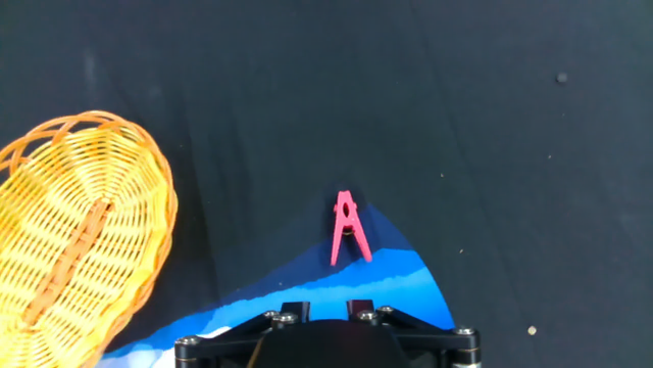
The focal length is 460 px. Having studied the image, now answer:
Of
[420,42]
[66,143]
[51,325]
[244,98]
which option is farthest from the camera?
[420,42]

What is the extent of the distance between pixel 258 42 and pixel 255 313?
228 mm

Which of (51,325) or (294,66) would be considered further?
(294,66)

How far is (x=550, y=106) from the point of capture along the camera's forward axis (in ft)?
1.291

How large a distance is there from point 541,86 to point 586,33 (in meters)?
0.076

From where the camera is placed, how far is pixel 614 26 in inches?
16.70

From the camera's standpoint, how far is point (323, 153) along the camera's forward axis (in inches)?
14.63

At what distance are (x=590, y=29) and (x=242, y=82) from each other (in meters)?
0.318

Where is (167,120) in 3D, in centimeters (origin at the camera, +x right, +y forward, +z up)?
(-13.2, 37.6, 5.7)

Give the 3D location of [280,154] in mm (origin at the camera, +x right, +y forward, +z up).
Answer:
(-41, 370, 29)

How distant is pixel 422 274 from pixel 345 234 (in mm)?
65

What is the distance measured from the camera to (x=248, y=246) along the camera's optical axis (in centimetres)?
34.6

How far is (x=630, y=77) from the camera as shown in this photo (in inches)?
16.00

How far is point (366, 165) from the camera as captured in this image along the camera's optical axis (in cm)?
37.0

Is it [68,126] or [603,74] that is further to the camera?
[603,74]

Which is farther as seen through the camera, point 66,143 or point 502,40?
point 502,40

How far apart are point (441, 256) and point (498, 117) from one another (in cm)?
13.1

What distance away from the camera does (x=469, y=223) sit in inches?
14.10

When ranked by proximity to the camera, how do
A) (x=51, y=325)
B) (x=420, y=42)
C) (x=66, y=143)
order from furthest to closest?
(x=420, y=42) → (x=66, y=143) → (x=51, y=325)

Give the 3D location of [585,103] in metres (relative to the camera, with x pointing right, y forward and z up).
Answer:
(0.217, 0.396, 0.074)

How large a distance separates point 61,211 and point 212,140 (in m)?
0.120

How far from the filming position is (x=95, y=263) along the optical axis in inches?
12.76

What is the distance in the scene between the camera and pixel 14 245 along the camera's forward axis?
12.96 inches
